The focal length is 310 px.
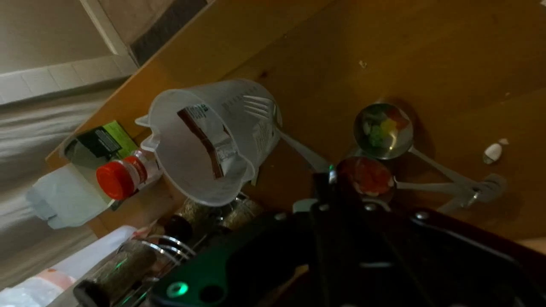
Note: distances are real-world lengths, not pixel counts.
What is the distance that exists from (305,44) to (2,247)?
120.4cm

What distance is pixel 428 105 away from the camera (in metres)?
0.324

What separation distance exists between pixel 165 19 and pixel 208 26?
4.376 ft

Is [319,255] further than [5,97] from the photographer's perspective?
No

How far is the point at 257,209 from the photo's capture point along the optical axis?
18.26 inches

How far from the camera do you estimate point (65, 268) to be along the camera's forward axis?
2.026 feet

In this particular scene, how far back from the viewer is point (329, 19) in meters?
0.331

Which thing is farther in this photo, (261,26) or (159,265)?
(159,265)

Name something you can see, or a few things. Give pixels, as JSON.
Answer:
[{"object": "fork", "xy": [300, 149]}]

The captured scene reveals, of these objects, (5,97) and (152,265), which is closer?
(152,265)

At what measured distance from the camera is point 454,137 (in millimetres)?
325

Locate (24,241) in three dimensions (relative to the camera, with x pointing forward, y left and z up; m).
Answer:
(1.061, 0.849, -0.292)

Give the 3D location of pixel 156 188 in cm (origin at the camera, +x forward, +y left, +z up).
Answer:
(62.0, 23.6, -6.6)

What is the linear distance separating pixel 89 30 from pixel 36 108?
606mm

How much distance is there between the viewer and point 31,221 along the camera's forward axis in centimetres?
107.9

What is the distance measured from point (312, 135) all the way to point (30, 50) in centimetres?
154.5

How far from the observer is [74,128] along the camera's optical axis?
1.271 meters

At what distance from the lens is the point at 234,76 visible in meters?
0.422
